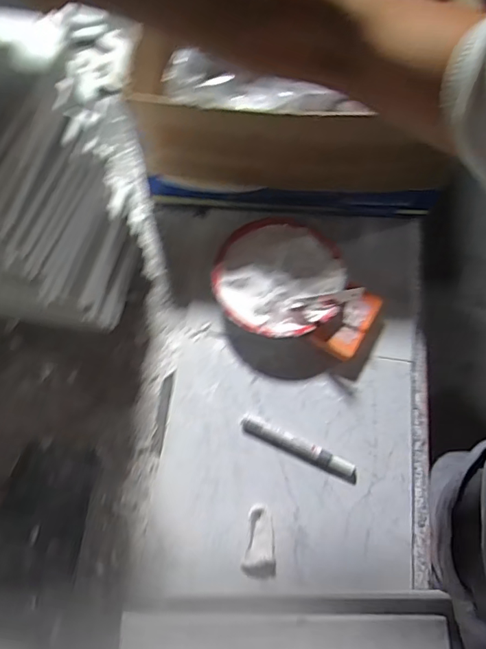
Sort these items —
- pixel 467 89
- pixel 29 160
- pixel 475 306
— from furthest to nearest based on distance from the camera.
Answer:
pixel 475 306 > pixel 29 160 > pixel 467 89

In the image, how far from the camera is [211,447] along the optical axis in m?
0.604

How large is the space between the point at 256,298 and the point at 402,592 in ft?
1.213

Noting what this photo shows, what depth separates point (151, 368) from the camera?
2.148 ft

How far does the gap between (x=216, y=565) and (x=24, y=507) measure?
0.784ft

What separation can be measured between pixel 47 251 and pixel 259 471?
0.340m

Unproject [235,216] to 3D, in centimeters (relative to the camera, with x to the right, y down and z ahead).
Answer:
(-1.0, -15.6, 71.8)

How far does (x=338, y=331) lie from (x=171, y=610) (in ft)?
1.176

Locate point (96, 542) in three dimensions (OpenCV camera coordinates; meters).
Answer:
(-0.167, 0.249, 0.566)

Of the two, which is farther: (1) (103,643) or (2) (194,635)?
(1) (103,643)

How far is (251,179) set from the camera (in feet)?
2.115

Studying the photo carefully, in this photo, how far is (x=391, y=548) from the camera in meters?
0.568

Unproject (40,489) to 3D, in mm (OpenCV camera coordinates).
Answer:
(-243, 197, 596)

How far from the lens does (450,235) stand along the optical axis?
152.9 cm

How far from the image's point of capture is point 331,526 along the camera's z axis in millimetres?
574

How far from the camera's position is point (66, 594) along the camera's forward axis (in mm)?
544

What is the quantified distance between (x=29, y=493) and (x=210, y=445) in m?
0.224

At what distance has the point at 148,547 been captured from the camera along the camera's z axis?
56.4 cm

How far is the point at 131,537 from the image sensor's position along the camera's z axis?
22.38 inches

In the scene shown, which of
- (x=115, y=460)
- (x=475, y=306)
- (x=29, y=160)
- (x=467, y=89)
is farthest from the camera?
(x=475, y=306)

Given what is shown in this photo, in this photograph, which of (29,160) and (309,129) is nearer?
(29,160)

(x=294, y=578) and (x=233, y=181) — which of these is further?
(x=233, y=181)

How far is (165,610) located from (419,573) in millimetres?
294
